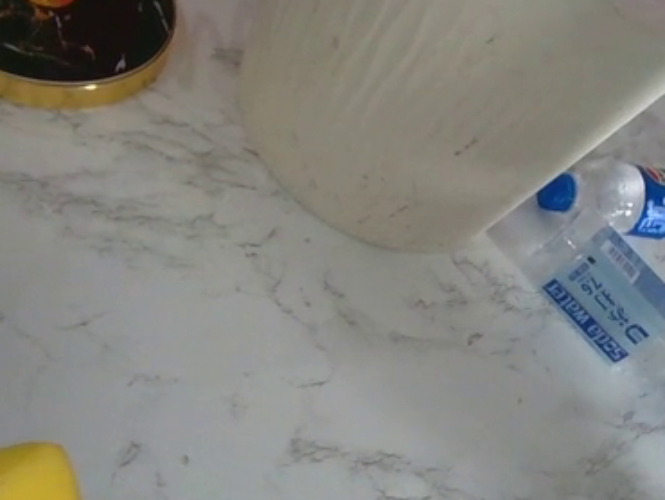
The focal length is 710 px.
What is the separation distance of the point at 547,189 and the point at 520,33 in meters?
0.258

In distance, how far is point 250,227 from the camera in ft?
1.431

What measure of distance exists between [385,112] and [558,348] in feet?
0.755

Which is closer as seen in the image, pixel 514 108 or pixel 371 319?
pixel 514 108

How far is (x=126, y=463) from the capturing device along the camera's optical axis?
13.63 inches

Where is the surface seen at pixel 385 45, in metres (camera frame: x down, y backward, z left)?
(-0.094, -0.327, -0.025)

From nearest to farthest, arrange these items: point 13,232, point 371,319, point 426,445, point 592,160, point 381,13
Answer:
point 381,13 → point 13,232 → point 426,445 → point 371,319 → point 592,160

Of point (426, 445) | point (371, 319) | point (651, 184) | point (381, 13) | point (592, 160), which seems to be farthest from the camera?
point (592, 160)

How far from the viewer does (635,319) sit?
448 millimetres

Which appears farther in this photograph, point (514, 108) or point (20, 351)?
point (20, 351)

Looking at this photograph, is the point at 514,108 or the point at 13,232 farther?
the point at 13,232

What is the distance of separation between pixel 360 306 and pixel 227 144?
13.4 cm

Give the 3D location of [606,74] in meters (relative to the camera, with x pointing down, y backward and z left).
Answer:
(-0.077, -0.298, -0.120)

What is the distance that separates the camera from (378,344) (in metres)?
0.430

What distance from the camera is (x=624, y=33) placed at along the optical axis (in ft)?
0.895

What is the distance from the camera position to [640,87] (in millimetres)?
310

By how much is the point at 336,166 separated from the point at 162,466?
185 millimetres

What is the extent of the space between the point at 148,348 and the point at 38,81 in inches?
6.35

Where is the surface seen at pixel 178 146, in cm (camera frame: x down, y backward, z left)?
(-6.3, -44.6, 9.3)

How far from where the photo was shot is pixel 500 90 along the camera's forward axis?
1.041 ft

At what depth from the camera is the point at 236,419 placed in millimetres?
375

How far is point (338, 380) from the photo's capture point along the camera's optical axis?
409 mm

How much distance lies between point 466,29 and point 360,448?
9.05 inches
